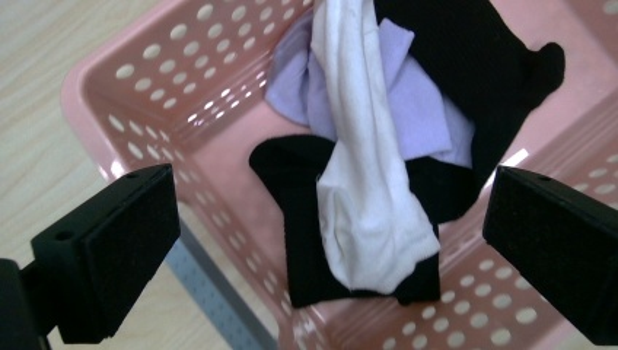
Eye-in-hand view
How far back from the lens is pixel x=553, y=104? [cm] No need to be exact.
22cm
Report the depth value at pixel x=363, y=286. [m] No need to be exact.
0.17m
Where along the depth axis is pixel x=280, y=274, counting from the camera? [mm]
202mm
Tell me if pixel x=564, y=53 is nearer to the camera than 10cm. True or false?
false
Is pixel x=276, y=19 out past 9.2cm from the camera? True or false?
true
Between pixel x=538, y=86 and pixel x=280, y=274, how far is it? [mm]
205mm
